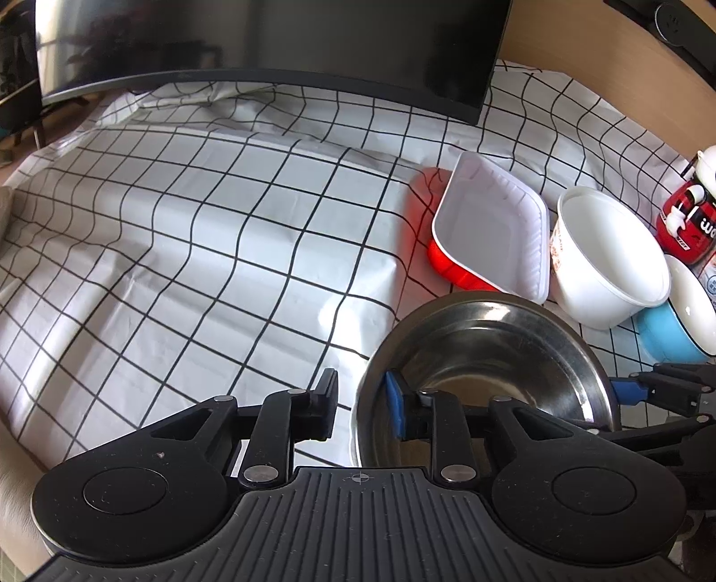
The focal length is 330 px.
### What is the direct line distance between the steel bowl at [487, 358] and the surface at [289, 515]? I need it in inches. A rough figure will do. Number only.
7

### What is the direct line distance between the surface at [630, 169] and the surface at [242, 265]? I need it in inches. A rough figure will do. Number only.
22

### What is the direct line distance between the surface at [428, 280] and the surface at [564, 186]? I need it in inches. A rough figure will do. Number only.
10

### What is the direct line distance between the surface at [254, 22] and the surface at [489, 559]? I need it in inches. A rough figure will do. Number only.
17

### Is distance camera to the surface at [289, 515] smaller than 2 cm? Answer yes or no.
No

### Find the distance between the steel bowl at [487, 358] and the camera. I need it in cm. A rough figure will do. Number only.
20

